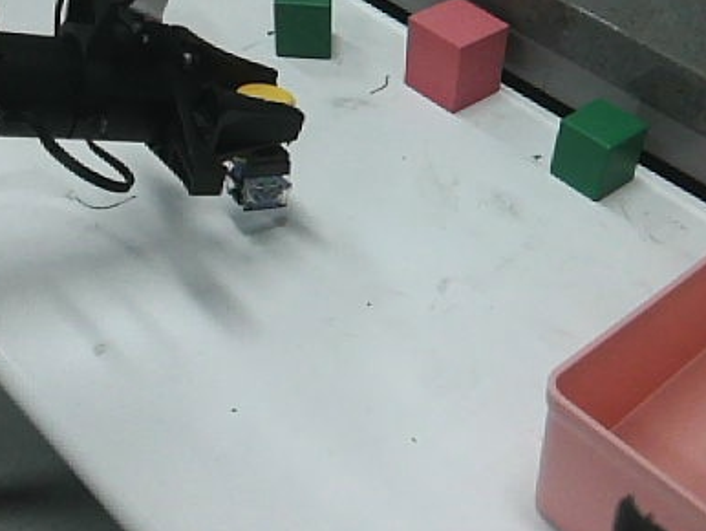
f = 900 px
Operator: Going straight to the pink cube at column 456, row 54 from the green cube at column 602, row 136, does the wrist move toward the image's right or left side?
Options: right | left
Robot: left
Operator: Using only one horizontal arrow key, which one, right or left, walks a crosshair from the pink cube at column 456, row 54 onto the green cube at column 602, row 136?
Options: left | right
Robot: right
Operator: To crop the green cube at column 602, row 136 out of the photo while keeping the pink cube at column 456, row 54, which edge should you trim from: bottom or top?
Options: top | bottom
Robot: bottom
